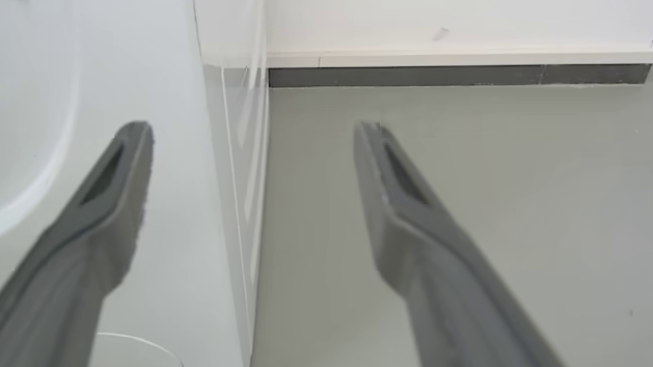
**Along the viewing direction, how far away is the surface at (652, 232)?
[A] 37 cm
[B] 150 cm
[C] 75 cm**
[C]

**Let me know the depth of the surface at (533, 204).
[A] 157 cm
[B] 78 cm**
[B]

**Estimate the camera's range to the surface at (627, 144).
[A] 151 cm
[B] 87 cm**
[B]

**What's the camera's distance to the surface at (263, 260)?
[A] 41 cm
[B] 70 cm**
[B]

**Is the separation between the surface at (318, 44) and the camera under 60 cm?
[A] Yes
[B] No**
[B]

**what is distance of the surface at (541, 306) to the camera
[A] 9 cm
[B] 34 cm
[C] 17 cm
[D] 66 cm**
[D]

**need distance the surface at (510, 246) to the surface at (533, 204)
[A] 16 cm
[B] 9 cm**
[B]

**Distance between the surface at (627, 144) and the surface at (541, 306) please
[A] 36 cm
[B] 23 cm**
[A]

